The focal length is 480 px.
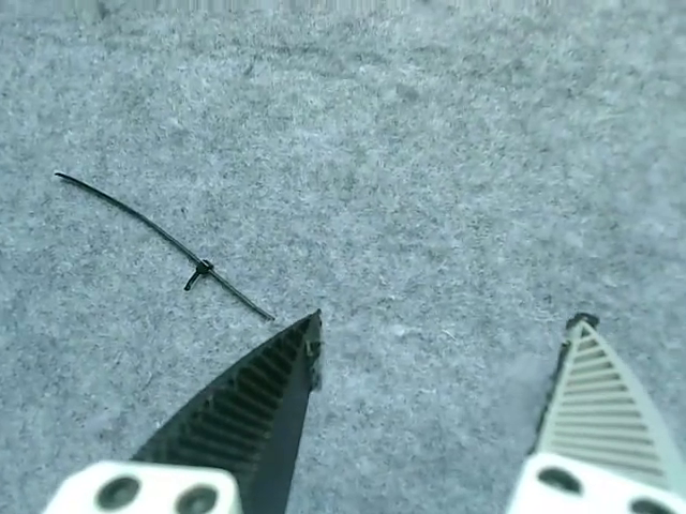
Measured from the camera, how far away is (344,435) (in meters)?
0.18

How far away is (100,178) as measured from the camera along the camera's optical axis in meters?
0.20

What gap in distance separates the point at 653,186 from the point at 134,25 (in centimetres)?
19.8

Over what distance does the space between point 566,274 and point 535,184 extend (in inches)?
1.25

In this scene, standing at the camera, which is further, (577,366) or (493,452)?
(493,452)

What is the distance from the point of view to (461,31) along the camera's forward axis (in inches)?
6.53

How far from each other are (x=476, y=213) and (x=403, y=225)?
0.03 meters

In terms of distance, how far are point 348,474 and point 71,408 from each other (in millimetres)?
120

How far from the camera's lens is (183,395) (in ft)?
0.63

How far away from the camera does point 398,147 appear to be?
17.2 cm

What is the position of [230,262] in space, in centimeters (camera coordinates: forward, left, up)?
(18.7, 4.3, -0.3)

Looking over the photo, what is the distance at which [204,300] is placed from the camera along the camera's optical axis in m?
0.19

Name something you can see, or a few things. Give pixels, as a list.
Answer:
- black zip tie (204, 268)

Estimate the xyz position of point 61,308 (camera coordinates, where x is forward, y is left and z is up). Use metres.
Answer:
(0.203, 0.118, -0.022)

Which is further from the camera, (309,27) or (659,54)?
(309,27)

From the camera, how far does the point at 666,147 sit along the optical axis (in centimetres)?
15.4

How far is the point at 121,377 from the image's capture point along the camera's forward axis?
0.20 m

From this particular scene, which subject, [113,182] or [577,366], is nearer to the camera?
[577,366]
